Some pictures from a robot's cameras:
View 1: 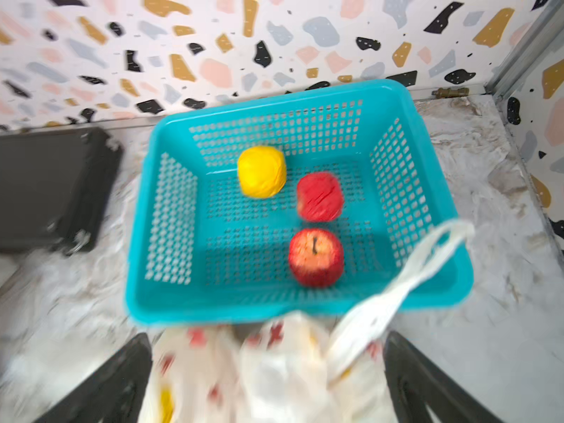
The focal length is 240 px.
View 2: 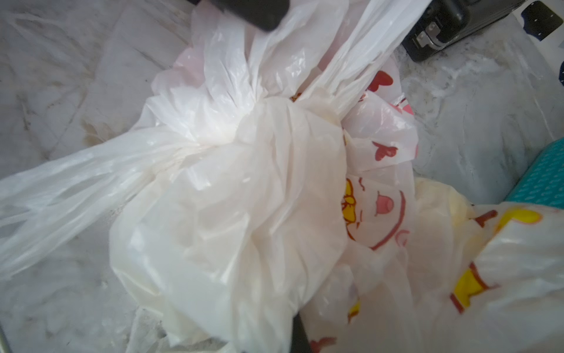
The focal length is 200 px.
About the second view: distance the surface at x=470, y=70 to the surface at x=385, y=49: 275 mm.
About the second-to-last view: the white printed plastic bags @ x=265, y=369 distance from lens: 182 mm.
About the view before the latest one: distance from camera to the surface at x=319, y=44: 370 mm.
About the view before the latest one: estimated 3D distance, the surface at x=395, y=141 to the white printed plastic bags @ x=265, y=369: 287 mm.
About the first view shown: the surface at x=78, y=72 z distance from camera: 408 mm.
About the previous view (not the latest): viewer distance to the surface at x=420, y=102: 427 mm.
